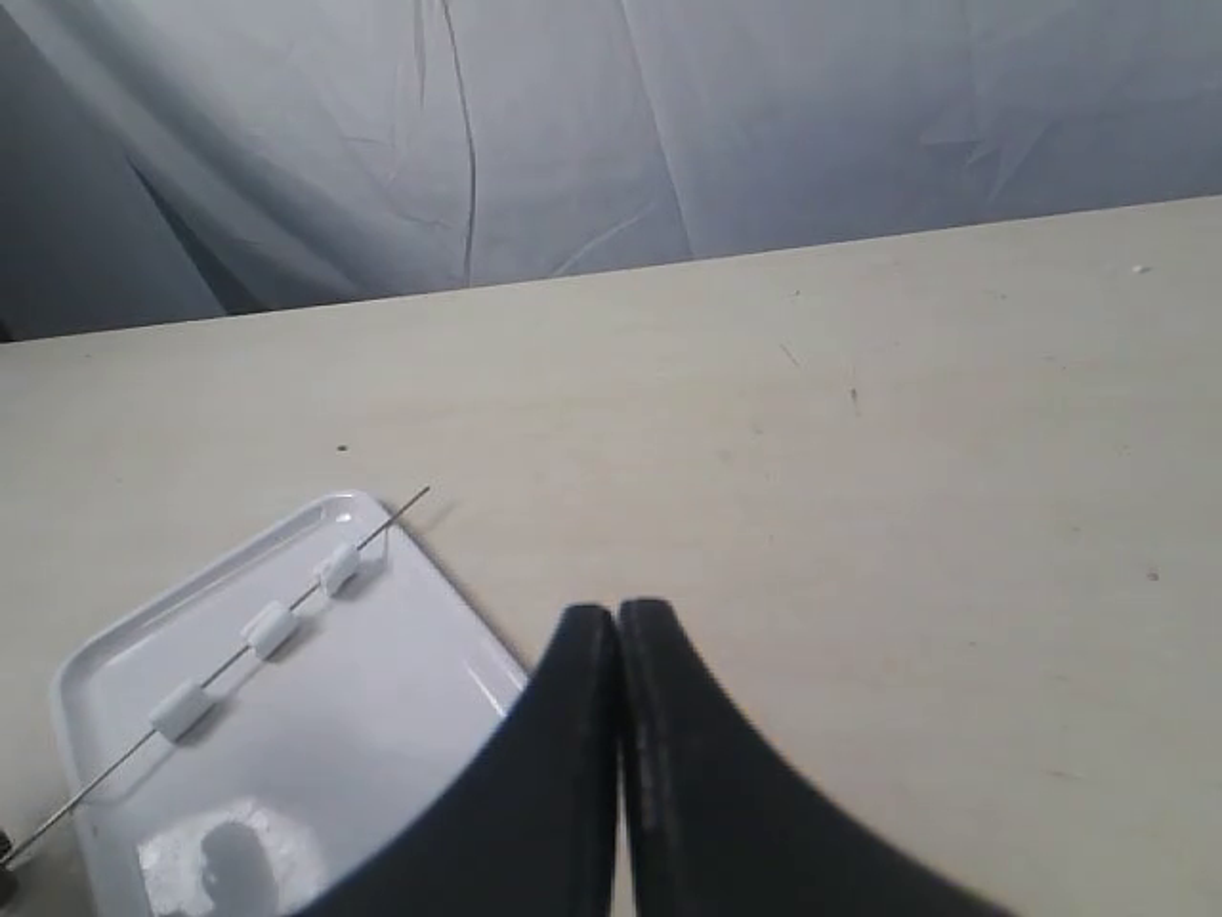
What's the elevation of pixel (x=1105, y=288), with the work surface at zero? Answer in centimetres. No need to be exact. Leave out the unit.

0

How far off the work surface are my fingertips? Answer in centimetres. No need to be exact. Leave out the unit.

24

